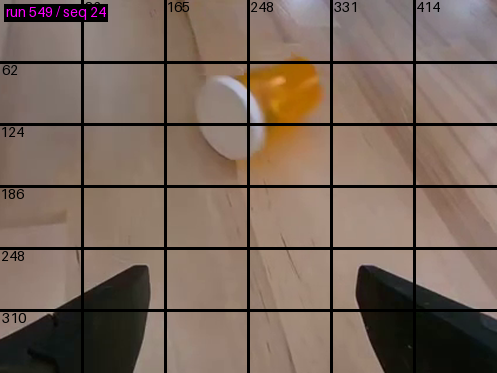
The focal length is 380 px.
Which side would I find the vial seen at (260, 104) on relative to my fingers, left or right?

right

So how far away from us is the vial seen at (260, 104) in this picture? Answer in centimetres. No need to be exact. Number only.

20

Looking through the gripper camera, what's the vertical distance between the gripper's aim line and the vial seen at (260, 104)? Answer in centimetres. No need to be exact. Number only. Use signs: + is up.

4

